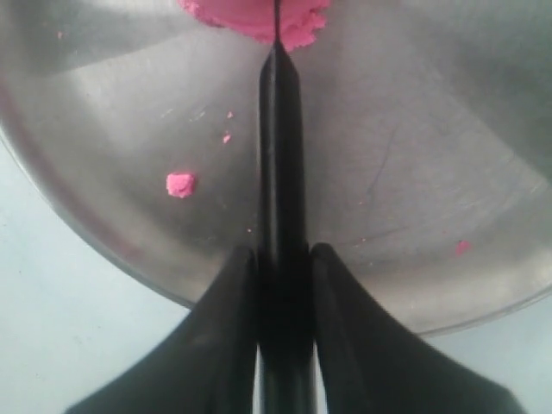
From the camera's point of view, is the knife at (279, 130) more than 0.08 m away? yes
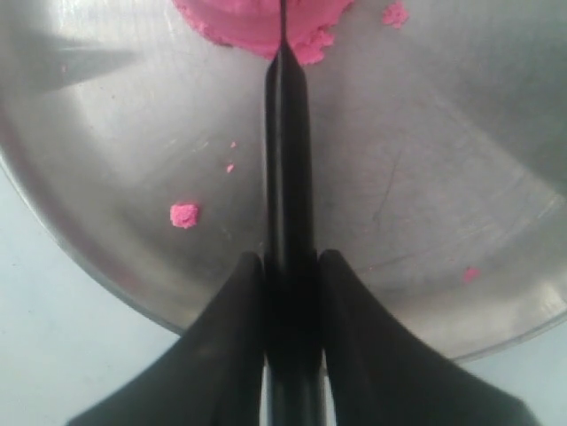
From the camera's point of view, is the plate at (424, 178) more than 0.08 m away? yes
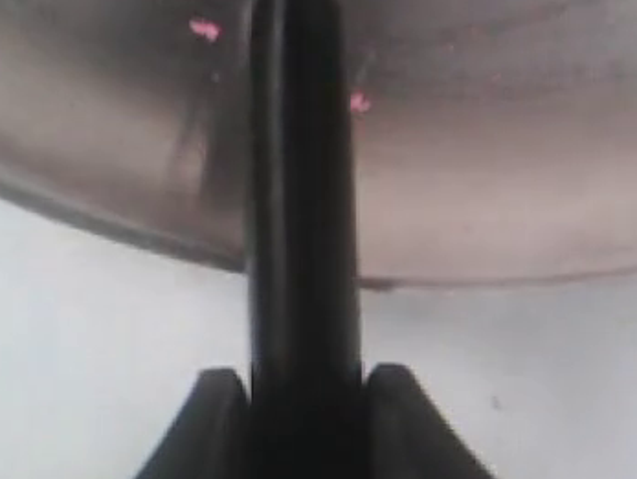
From the camera's point of view, is the black knife at (303, 158) more than 0.2 m away? no
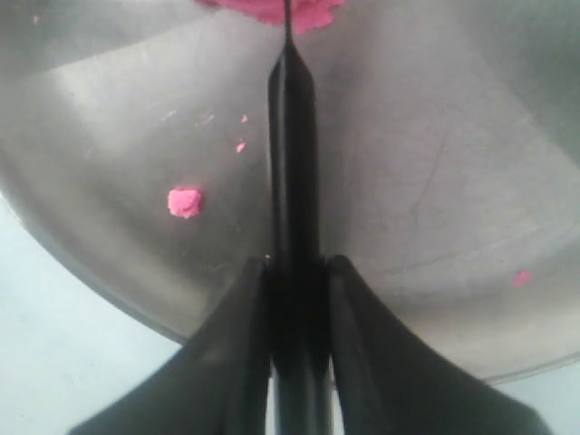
From the camera's point of view, is the plate at (390, 190) more than 0.2 m away? no
